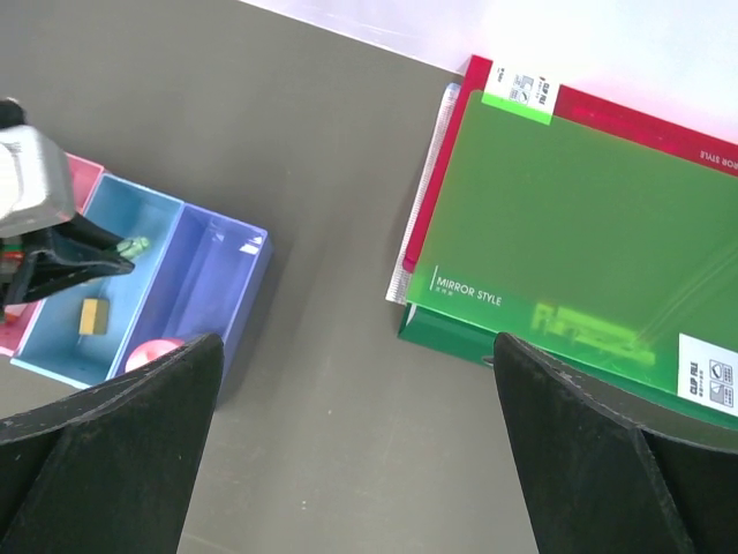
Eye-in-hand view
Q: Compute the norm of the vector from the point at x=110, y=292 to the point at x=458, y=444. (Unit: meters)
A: 0.36 m
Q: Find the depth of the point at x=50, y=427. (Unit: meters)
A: 0.07 m
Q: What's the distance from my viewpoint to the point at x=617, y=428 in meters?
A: 0.08 m
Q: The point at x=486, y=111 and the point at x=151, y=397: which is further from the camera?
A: the point at x=486, y=111
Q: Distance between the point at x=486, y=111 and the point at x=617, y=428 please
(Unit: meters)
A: 0.41 m
